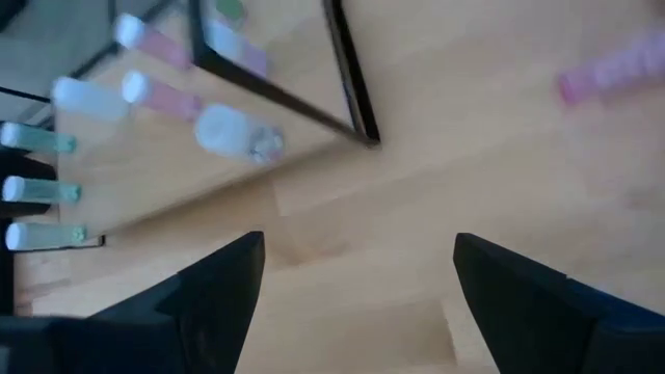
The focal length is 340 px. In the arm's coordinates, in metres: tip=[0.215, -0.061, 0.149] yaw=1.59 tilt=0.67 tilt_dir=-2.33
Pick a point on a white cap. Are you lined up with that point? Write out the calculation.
White cap: pixel (137, 87)
Spot straight below the gripper: (454, 228)
Gap right in the image ≈ -0.224 m
Gap up in the image ≈ 0.111 m
Image right, in the arm's axes = (cos(yaw), sin(yaw)) = (cos(1.59), sin(1.59)) = (-0.019, 1.000)
Image up, in the arm's axes = (-sin(yaw), cos(yaw)) = (-1.000, -0.019)
Move = gap right · image right + gap up · image up = -0.224 · (-0.019, 1.000) + 0.111 · (-1.000, -0.019) = (-0.107, -0.226) m
New position = tip + move = (0.215, -0.061) + (-0.107, -0.226) = (0.108, -0.287) m
Length of the move = √((-0.107)² + (-0.226)²) = 0.250 m
Lined up (within 0.02 m)? 0.250 ≥ 0.02, so no
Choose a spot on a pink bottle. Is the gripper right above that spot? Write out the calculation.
Pink bottle: pixel (634, 65)
Spot straight below the gripper: (454, 228)
Gap right in the image ≈ 0.110 m
Gap up in the image ≈ 0.103 m
Image right, in the arm's axes = (cos(yaw), sin(yaw)) = (cos(1.59), sin(1.59)) = (-0.019, 1.000)
Image up, in the arm's axes = (-sin(yaw), cos(yaw)) = (-1.000, -0.019)
Move = gap right · image right + gap up · image up = 0.110 · (-0.019, 1.000) + 0.103 · (-1.000, -0.019) = (-0.105, 0.108) m
New position = tip + move = (0.215, -0.061) + (-0.105, 0.108) = (0.110, 0.047) m
Length of the move = √((-0.105)² + 0.108²) = 0.151 m
Lined up (within 0.02 m)? 0.151 ≥ 0.02, so no
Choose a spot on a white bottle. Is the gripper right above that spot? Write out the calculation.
White bottle: pixel (84, 98)
Spot straight below the gripper: (454, 228)
Gap right in the image ≈ -0.388 m
Gap up in the image ≈ 0.141 m
Image right, in the arm's axes = (cos(yaw), sin(yaw)) = (cos(1.59), sin(1.59)) = (-0.019, 1.000)
Image up, in the arm's axes = (-sin(yaw), cos(yaw)) = (-1.000, -0.019)
Move = gap right · image right + gap up · image up = -0.388 · (-0.019, 1.000) + 0.141 · (-1.000, -0.019) = (-0.134, -0.391) m
New position = tip + move = (0.215, -0.061) + (-0.134, -0.391) = (0.081, -0.452) m
Length of the move = √((-0.134)² + (-0.391)²) = 0.413 m
Lined up (within 0.02 m)? 0.413 ≥ 0.02, so no
